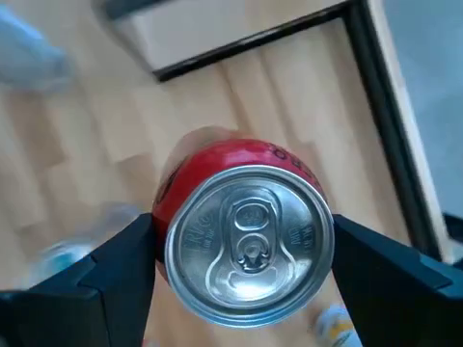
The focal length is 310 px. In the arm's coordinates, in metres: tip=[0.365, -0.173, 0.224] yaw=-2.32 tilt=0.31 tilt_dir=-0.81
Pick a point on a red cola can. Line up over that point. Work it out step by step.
Red cola can: pixel (245, 226)
Where the gripper would land: (249, 227)
Offset right in the picture ≈ -0.003 m
Offset up in the picture ≈ 0.004 m
Picture right, in the arm's axes = (cos(yaw), sin(yaw)) = (cos(-2.32), sin(-2.32)) = (-0.681, -0.732)
Picture up, in the arm's axes = (-sin(yaw), cos(yaw)) = (0.732, -0.681)
Move = offset right · picture right + offset up · picture up = -0.003 · (-0.681, -0.732) + 0.004 · (0.732, -0.681) = (0.005, -0.001) m
Goal = tip + move = (0.365, -0.173) + (0.005, -0.001) = (0.370, -0.174) m
Length of the move = √(0.005² + (-0.001)²) = 0.005 m
Already lined up (within 0.02 m)? 0.005 < 0.02, so yes
